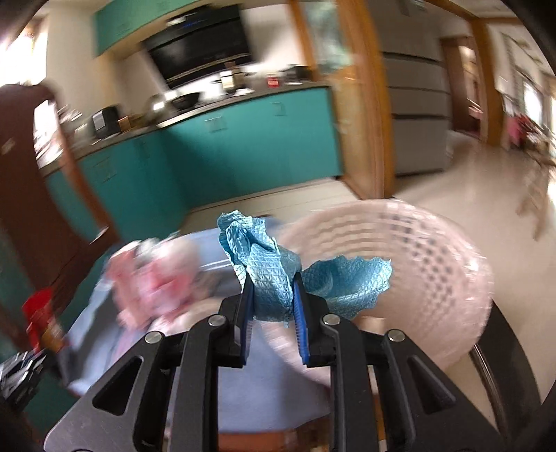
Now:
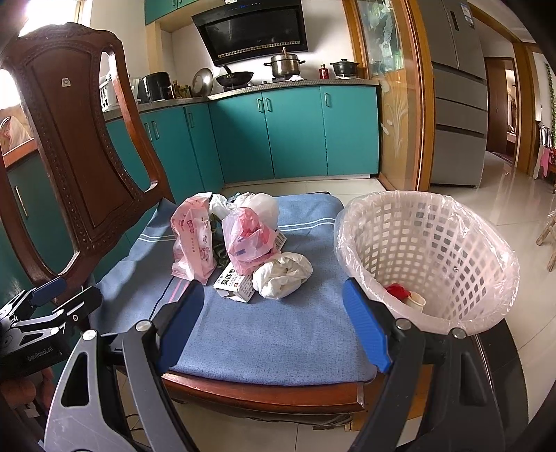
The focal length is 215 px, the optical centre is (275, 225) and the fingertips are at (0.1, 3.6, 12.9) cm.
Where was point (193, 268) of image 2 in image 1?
[133, 317]
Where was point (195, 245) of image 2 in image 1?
[131, 296]
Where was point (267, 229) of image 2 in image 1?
[182, 277]
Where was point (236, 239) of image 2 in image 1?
[150, 292]
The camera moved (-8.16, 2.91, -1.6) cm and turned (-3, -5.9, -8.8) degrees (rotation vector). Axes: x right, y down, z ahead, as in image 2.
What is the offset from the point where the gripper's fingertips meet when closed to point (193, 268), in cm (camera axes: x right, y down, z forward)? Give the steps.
Same point in image 1: (133, 317)
Lens distortion: too large to triangulate
Depth by eye ≈ 27.9 cm
Right of the camera ≈ -11.5 cm
Down from the camera ≈ 5.9 cm
From the fingertips = (right, down, depth) − fingertips = (-11.5, 5.9, 27.9) − (0.1, 3.6, 12.9) = (-11.6, 2.3, 15.0) cm
Between the fingers? no
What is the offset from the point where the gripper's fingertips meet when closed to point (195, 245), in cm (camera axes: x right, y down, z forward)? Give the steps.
Same point in image 1: (131, 296)
Lens distortion: too large to triangulate
Depth by eye ≈ 29.4 cm
Right of the camera ≈ -11.6 cm
Down from the camera ≈ 2.9 cm
From the fingertips = (right, down, depth) − fingertips = (-11.6, 2.9, 29.4) − (0.1, 3.6, 12.9) = (-11.7, -0.7, 16.5) cm
Between the fingers? no
